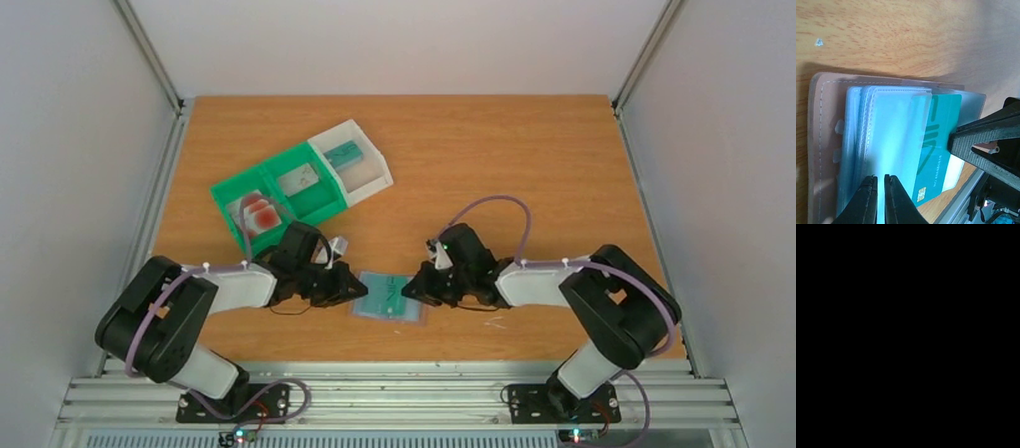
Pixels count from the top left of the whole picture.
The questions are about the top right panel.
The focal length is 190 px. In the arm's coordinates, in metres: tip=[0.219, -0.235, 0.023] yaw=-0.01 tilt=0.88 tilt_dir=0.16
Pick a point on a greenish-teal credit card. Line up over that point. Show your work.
Greenish-teal credit card: at (938, 144)
Where the gripper would land: (875, 183)
Gap right in the image ~ 0.059 m
Gap up in the image ~ 0.002 m
Image right, in the arm's axes = (cos(yaw), sin(yaw)) = (cos(-0.01), sin(-0.01)) = (1.000, -0.010)
Image up, in the arm's axes = (-sin(yaw), cos(yaw)) = (0.010, 1.000)
Move = gap right * image right + gap up * image up = 0.059 * (1.000, -0.010) + 0.002 * (0.010, 1.000) = (0.059, 0.001) m
Goal = tip + move = (0.219, -0.235) + (0.059, 0.001) = (0.278, -0.234) m
Length of the move = sqrt(0.059**2 + 0.001**2) = 0.059 m
Already lined up (within 0.02 m)? 0.059 >= 0.02, so no
